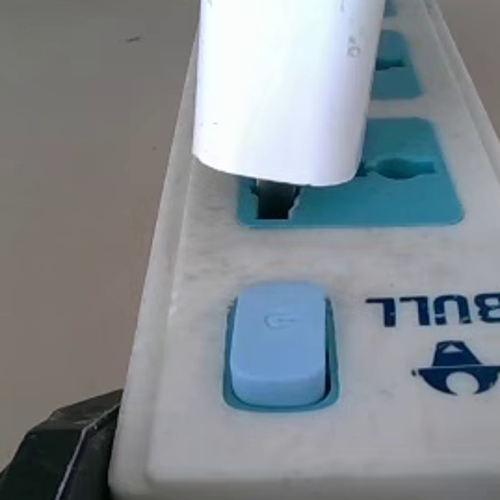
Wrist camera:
- After a left-right flip of the image, is the blue switch to the left or right of the power strip?
= right
- Should a person facing the camera turn left to look at the power strip?
= yes
